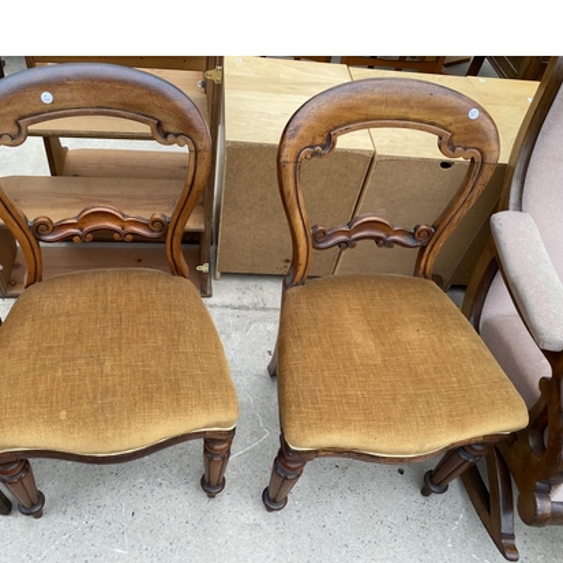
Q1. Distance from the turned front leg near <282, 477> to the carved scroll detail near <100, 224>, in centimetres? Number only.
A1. 59

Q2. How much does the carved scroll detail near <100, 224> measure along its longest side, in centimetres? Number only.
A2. 26

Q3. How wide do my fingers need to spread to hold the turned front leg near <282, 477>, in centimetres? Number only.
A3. 5

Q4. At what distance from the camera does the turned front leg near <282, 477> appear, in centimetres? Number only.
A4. 131

